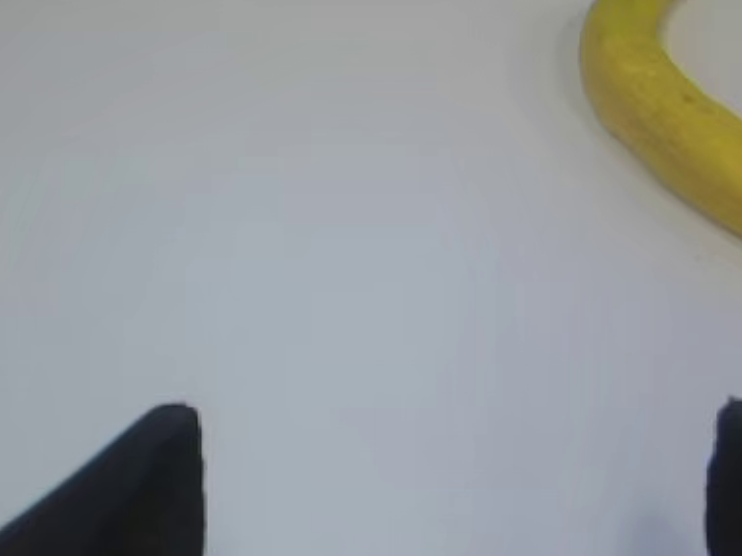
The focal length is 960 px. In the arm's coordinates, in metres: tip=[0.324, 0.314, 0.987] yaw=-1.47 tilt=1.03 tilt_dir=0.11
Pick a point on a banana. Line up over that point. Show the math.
Banana: pixel (711, 114)
Where the gripper would land: below the image
Offset right in the image ~ 0.112 m
Offset up in the image ~ 0.247 m
Image right, in the arm's axes = (cos(yaw), sin(yaw)) = (cos(-1.47), sin(-1.47)) = (0.101, -0.995)
Image up, in the arm's axes = (-sin(yaw), cos(yaw)) = (0.995, 0.101)
Move = offset right * image right + offset up * image up = 0.112 * (0.101, -0.995) + 0.247 * (0.995, 0.101) = (0.257, -0.086) m
New position = tip + move = (0.324, 0.314) + (0.257, -0.086) = (0.581, 0.228) m
Length of the move = sqrt(0.257**2 + (-0.086)**2) = 0.271 m
Lined up before moving (within 0.02 m)? 0.271 >= 0.02, so no
